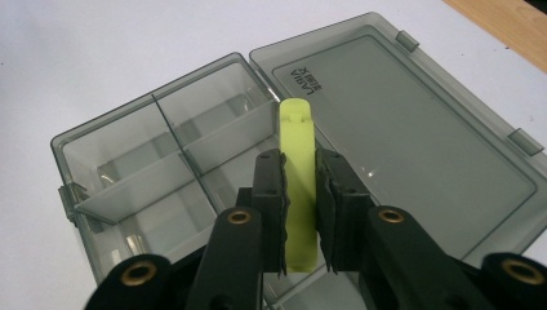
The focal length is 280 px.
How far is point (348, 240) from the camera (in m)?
0.075
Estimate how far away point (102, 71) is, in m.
0.241
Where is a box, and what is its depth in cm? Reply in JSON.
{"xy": [181, 151], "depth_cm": 16.1}
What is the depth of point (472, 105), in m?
0.212
